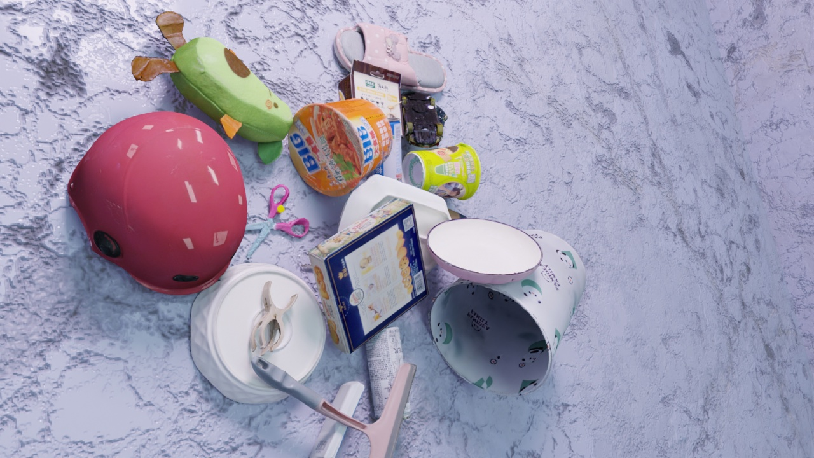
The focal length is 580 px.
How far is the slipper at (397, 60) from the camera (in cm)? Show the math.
Edges: (335, 39), (445, 74)
Physical span parallel to the image plane ≈ 22.5 cm
Span in the image = √((445 − 335)² + (74 − 39)²) = 115 px
Depth = focal length × physical span ÷ span in the image = 580 × 22.5 ÷ 115 = 113.5 cm
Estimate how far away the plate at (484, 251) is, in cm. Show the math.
Edges: (426, 238), (541, 261)
Physical span parallel to the image plane ≈ 19.5 cm
Span in the image = √((541 − 426)² + (261 − 238)²) = 117 px
Depth = focal length × physical span ÷ span in the image = 580 × 19.5 ÷ 117 = 96.7 cm
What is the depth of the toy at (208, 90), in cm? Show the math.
Edges: (135, 56), (281, 151)
Physical span parallel to the image plane ≈ 25.4 cm
Span in the image = √((281 − 135)² + (151 − 56)²) = 174 px
Depth = focal length × physical span ÷ span in the image = 580 × 25.4 ÷ 174 = 84.7 cm
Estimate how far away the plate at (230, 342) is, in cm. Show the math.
Edges: (258, 263), (258, 403)
Physical span parallel to the image plane ≈ 20.1 cm
Span in the image = 403 − 263 = 140 px
Depth = focal length × physical span ÷ span in the image = 580 × 20.1 ÷ 140 = 83.3 cm
